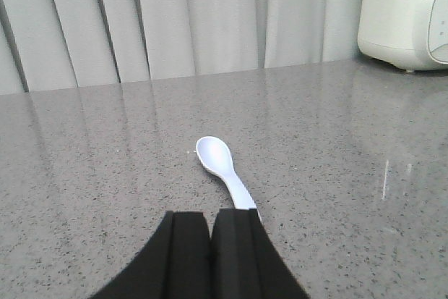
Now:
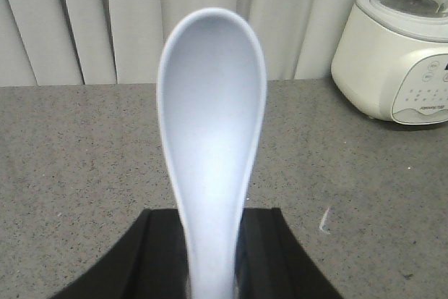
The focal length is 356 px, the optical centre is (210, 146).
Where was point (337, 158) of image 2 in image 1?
[380, 97]
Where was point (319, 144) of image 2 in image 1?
[358, 91]
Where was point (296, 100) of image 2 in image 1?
[327, 72]
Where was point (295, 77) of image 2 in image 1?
[324, 60]
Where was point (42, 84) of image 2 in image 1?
[81, 85]
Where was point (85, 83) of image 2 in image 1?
[121, 82]
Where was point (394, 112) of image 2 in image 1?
[431, 50]
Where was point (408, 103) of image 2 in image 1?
[444, 38]
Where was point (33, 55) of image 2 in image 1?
[75, 55]
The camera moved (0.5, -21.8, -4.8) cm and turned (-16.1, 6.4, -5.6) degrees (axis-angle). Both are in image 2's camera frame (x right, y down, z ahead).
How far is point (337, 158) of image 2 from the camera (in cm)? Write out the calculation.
Match in image 1: (380, 97)
Lens distortion: small
Without the rotation = (380, 97) rotated by (16.1, -6.4, 5.6) degrees = (353, 9)
Shift in y = 9 − 158 = -149 px
Pixels from centre = 9 − 146 = -137 px
Depth = (focal length × move down − pixels from centre × move ahead) / shift = (356 × (-21.8) − (-137) × (-4.8)) / (-149) = (-7760.8 − 657.6) / (-149) = -8418.4 / (-149) = 56.5 cm
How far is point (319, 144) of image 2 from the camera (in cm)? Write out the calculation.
Match in image 1: (358, 91)
Lens distortion: small
Without the rotation = (358, 91) rotated by (16.1, -6.4, 5.6) degrees = (333, 0)
Shift in y = 0 − 144 = -144 px
Pixels from centre = 0 − 146 = -146 px
Depth = (focal length × move down − pixels from centre × move ahead) / shift = (356 × (-21.8) − (-146) × (-4.8)) / (-144) = (-7760.8 − 700.8) / (-144) = -8461.6 / (-144) = 58.8 cm
